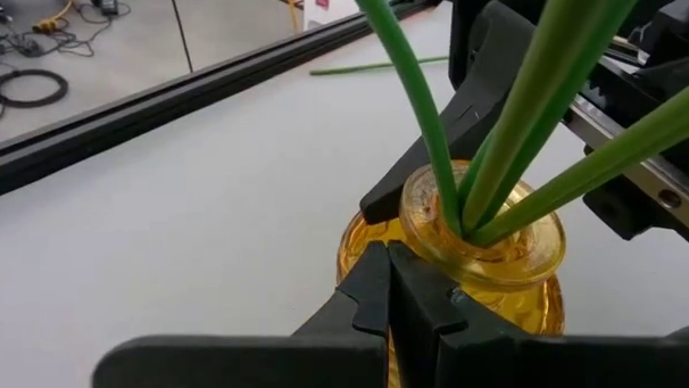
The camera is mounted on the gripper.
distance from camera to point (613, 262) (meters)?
0.221 m
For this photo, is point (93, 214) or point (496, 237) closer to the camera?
point (496, 237)
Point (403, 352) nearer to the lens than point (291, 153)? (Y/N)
Y
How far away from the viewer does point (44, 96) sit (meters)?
1.674 m
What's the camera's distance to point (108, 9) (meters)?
2.393 m
